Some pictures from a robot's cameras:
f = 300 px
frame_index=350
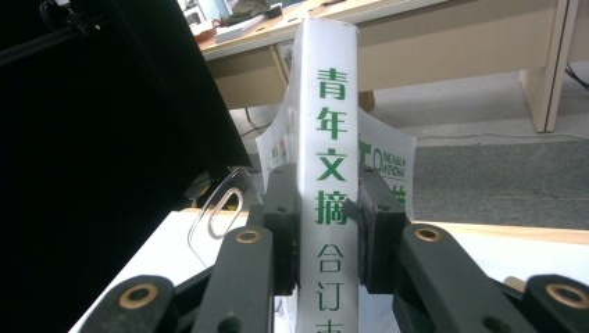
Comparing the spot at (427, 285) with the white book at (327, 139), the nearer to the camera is the spot at (427, 285).
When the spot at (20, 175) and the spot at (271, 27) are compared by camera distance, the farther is the spot at (271, 27).
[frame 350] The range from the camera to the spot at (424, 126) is 1731mm.
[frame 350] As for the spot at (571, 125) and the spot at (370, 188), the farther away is the spot at (571, 125).
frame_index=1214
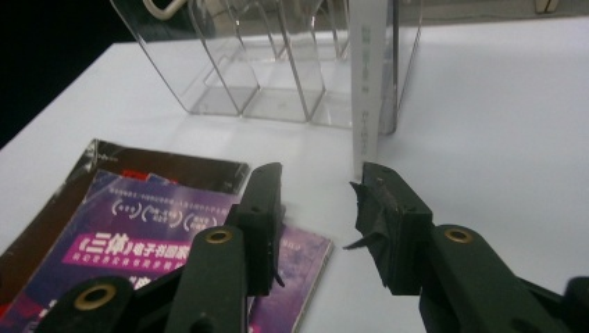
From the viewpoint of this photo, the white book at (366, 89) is 169mm away.
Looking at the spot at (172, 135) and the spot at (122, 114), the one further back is the spot at (122, 114).
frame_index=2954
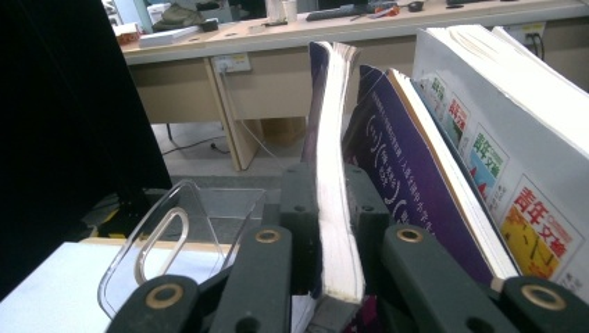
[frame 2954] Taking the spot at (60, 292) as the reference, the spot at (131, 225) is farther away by 1045mm.
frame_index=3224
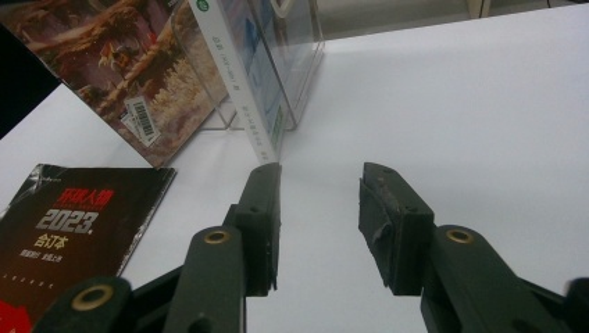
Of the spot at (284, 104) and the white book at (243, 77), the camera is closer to the white book at (243, 77).
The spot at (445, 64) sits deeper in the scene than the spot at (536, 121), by 69mm.
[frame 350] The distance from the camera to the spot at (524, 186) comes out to 1209mm.
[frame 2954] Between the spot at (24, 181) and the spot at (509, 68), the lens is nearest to the spot at (509, 68).
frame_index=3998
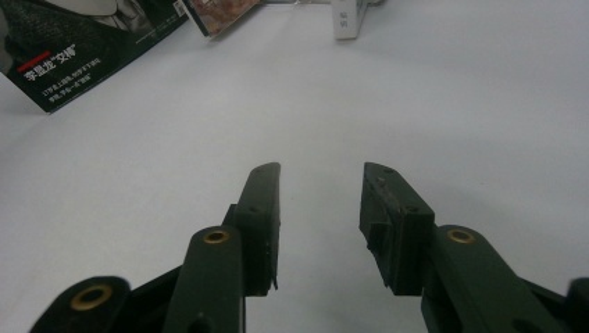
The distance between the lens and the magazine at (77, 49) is 270mm.
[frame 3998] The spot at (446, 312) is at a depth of 64mm.
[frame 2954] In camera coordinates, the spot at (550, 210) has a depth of 79mm.
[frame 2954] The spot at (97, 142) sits 1312mm from the camera.
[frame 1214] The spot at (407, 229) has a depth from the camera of 74mm.
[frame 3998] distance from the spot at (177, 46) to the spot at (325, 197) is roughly 228mm
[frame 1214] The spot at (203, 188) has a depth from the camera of 274mm.
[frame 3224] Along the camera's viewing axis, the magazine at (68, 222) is 305mm out.
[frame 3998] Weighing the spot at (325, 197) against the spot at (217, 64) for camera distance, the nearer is the spot at (325, 197).
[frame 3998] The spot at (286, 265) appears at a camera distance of 137mm.
